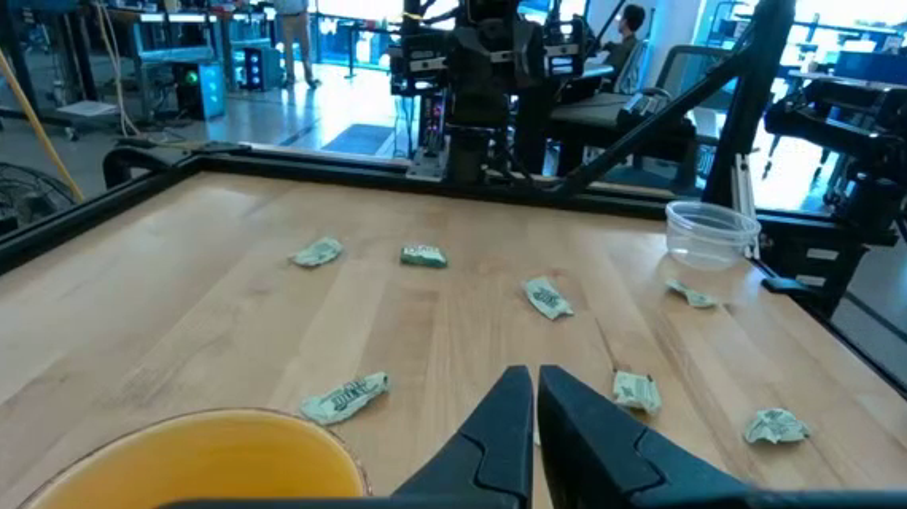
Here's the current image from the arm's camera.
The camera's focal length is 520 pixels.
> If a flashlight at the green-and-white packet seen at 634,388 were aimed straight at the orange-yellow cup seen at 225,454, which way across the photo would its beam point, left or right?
Left
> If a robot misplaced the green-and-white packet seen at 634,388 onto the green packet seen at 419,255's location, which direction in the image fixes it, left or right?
Right
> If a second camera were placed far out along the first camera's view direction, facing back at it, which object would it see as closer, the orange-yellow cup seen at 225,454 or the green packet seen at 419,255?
The green packet
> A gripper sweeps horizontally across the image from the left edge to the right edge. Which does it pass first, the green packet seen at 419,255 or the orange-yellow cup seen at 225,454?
The orange-yellow cup
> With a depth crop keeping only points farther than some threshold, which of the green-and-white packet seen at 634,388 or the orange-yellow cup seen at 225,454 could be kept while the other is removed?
The green-and-white packet
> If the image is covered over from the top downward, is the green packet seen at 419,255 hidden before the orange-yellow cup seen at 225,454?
Yes
